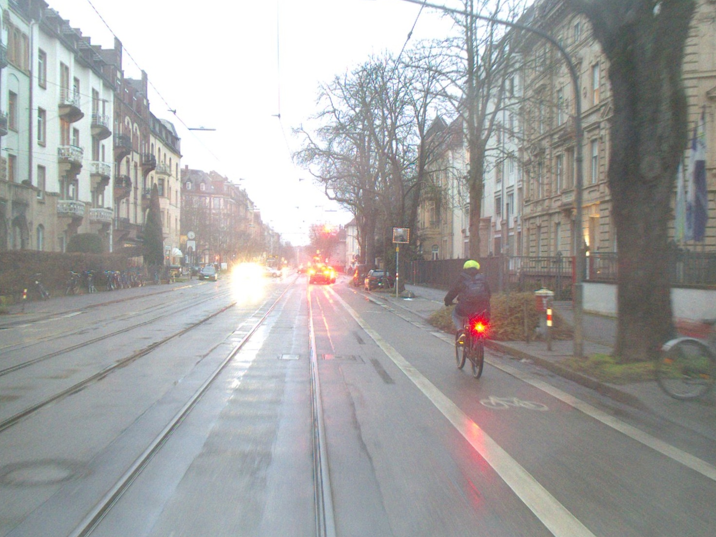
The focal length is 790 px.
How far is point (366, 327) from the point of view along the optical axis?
20.9 meters

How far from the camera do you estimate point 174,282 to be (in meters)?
67.9

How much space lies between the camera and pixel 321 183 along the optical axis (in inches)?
2448

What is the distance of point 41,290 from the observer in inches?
1239

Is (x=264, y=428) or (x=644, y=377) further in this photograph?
(x=644, y=377)

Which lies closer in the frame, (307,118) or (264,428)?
(264,428)

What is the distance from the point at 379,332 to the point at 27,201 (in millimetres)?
29042

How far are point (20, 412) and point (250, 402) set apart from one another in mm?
2465

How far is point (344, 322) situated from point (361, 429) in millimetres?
14988

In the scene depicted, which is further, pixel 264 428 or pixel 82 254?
pixel 82 254

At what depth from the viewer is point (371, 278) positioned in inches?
2108

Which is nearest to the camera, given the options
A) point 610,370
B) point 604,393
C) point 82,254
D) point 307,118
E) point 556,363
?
point 604,393

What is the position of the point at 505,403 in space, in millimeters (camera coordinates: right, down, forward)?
(1774, 1554, 9558)

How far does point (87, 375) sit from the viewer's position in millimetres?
10936

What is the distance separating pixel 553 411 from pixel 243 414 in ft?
11.6

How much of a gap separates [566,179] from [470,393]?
123 feet

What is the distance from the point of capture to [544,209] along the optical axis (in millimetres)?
49411

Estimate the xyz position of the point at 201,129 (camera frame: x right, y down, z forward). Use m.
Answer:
(-9.48, -8.07, 47.47)

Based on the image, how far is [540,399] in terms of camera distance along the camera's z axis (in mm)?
9980

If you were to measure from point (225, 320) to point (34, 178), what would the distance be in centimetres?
3074

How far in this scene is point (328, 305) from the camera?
103 ft

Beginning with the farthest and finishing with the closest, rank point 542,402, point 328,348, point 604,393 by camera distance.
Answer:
point 328,348, point 604,393, point 542,402

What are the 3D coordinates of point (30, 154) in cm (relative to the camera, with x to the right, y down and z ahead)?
(-1988, -657, 4727)
